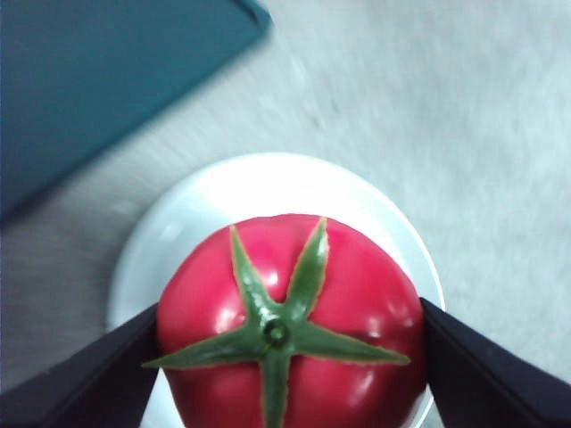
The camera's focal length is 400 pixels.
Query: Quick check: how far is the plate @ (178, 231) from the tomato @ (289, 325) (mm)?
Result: 153
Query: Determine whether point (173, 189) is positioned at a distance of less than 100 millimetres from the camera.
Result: No
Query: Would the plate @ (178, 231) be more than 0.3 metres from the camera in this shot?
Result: No
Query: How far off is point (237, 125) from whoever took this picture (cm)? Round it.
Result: 29
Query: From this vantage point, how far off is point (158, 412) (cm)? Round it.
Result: 20
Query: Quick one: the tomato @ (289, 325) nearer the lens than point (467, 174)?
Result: Yes
